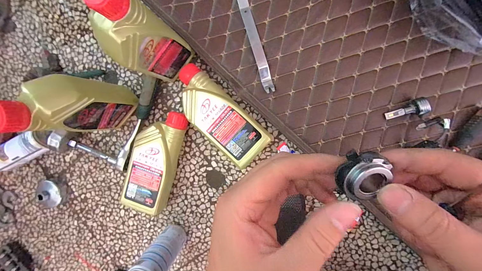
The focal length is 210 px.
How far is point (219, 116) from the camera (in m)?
0.42
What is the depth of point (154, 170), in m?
0.46
